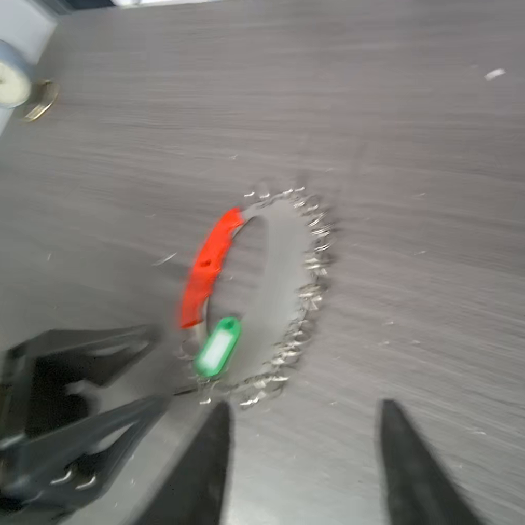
The approach-axis offset between the TCP and the green tag is 16.6 cm.
With respect to the gripper tips, the lateral displacement of the green tag is 7.7 cm left.
